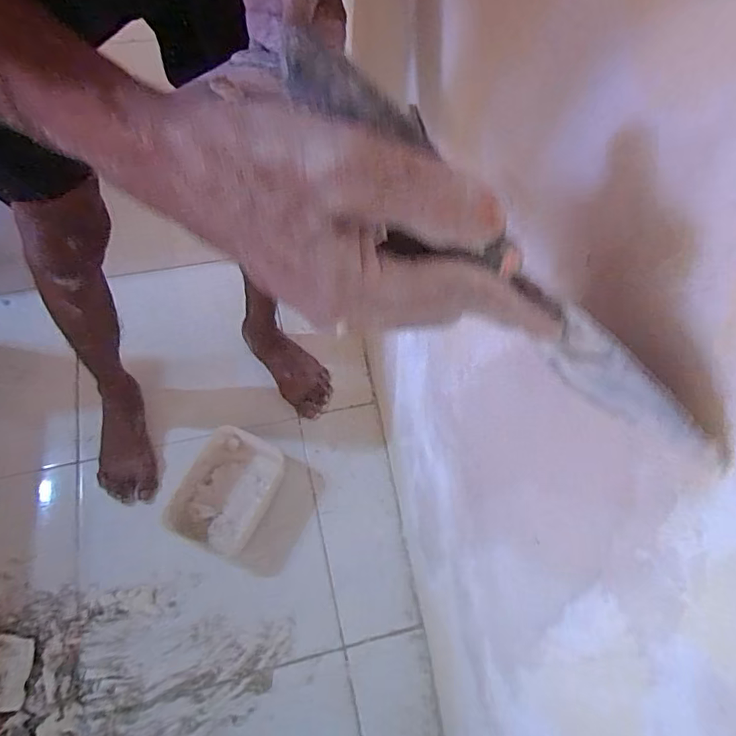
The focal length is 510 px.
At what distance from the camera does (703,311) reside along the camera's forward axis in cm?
18.0

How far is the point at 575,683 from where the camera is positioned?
314mm

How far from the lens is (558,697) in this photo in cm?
34.0

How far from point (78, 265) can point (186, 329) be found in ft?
1.360

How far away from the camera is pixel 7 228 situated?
4.633ft

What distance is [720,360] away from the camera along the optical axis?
176mm

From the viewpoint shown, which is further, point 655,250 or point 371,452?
point 371,452

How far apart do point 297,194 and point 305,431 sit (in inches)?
32.82

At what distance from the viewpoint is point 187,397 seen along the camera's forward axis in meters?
0.969

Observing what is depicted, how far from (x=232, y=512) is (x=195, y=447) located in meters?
0.159

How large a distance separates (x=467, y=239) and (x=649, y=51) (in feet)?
0.333

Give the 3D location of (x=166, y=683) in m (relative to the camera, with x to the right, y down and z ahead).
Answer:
(-0.310, 0.487, 0.780)

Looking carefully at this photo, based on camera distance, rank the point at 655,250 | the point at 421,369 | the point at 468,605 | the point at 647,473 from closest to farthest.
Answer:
the point at 655,250 → the point at 647,473 → the point at 468,605 → the point at 421,369

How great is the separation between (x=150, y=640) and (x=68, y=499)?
28.5 centimetres

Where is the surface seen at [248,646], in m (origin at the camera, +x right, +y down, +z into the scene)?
(-0.191, 0.443, 0.804)

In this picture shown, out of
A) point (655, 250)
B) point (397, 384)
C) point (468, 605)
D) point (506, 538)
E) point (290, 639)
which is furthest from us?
point (290, 639)

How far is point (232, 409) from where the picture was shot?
1.012 metres

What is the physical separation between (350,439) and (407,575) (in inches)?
10.38

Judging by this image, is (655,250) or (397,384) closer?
(655,250)

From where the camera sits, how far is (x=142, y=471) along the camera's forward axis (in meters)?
0.885

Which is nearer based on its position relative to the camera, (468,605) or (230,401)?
(468,605)

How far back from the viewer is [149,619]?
0.811m

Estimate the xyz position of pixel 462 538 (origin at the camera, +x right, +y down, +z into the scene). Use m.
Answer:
(0.096, 0.175, 0.516)
